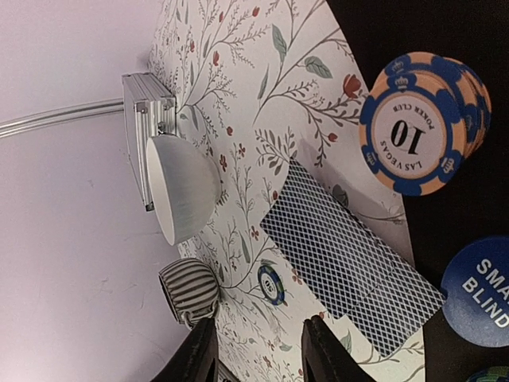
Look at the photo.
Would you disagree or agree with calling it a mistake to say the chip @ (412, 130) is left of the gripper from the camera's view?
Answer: agree
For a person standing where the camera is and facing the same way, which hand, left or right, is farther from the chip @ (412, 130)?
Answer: left
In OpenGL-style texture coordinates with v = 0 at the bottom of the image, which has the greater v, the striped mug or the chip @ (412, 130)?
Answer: the chip
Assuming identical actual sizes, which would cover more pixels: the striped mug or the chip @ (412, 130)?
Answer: the chip
